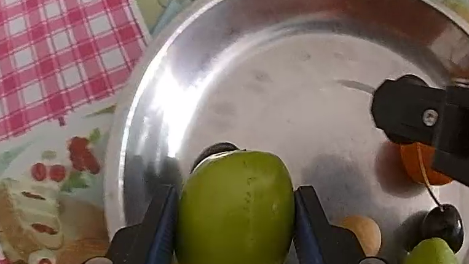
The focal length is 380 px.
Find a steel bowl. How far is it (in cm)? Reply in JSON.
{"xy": [286, 6], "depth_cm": 21.2}
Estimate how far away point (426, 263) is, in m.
0.142
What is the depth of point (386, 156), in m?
0.194
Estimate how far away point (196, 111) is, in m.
0.194
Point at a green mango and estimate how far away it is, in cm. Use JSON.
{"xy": [233, 232], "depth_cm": 9.8}
